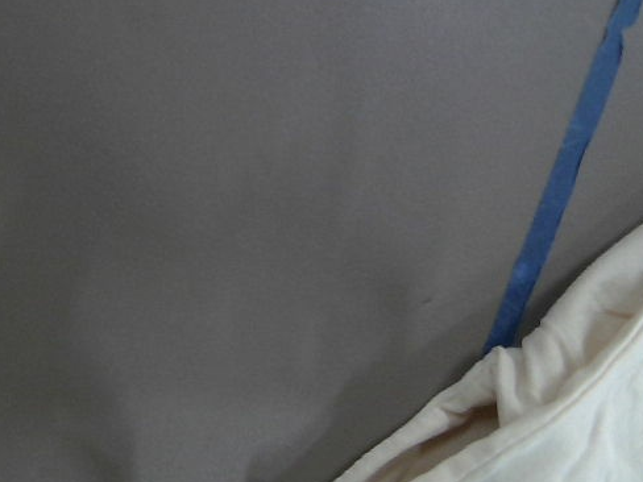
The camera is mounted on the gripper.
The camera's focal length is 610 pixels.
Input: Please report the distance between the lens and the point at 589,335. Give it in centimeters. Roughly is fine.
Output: 18 cm
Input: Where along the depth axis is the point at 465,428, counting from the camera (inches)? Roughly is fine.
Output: 7 in
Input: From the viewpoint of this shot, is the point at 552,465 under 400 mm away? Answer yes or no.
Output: Yes
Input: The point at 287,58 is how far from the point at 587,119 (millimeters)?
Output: 98 mm
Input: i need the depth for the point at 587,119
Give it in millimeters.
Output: 195 mm
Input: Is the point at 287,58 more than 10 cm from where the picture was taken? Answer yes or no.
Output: Yes
